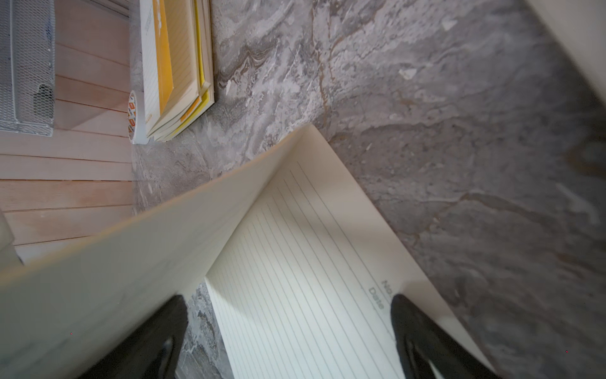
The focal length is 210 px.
What lateral offset do the fingertips have to make up to be aligned with the notebook at (304,263)? [cm]
0.7 centimetres right
What is the remaining forward travel for the fingers to reach the notebook at (304,263)? [cm]
3.9 centimetres
